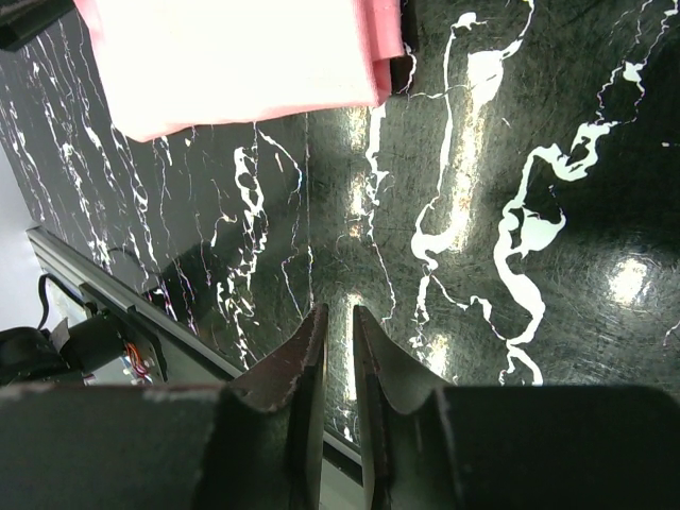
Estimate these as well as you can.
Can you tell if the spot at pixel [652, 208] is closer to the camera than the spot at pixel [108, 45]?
Yes
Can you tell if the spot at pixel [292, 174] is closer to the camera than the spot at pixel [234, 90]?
No
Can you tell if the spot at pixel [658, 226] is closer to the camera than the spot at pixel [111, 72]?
Yes
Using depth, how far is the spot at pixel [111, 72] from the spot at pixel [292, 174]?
13.9 centimetres
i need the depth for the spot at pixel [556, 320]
17.0 centimetres
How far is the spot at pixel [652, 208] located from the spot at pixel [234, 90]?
17.9 centimetres
